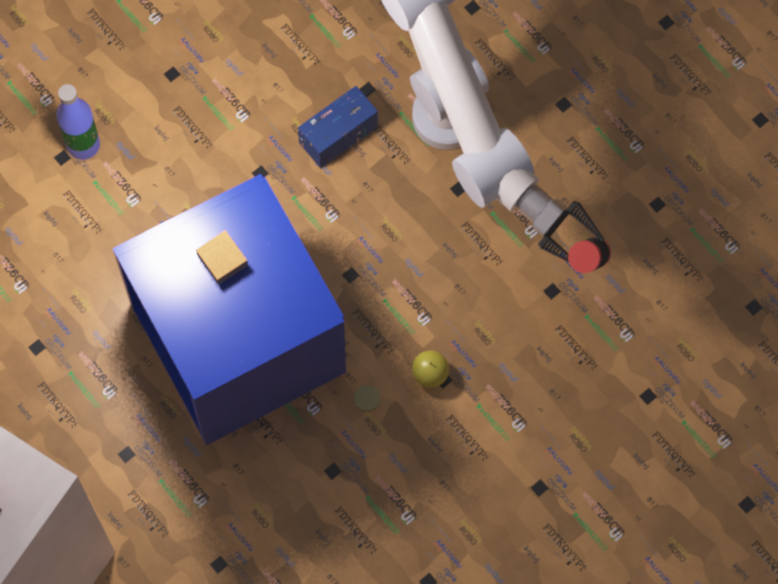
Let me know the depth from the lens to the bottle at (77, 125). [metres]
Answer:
4.03
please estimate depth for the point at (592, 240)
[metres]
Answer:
3.83
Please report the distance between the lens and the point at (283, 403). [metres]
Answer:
4.02
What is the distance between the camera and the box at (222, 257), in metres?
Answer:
3.77
